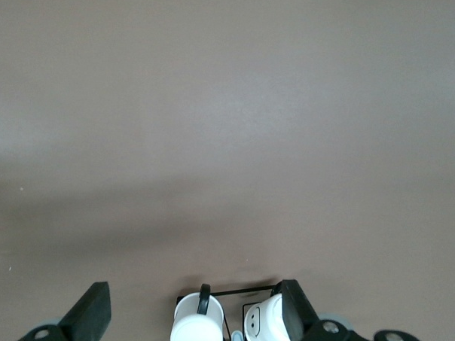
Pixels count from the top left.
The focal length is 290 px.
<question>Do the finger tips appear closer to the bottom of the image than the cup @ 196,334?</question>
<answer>No.</answer>
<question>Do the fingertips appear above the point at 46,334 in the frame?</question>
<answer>Yes.</answer>
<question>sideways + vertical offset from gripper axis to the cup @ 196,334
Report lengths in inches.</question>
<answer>Left by 0.7 in, then down by 9.0 in.</answer>
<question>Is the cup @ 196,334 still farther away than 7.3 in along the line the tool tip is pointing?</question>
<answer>Yes.</answer>
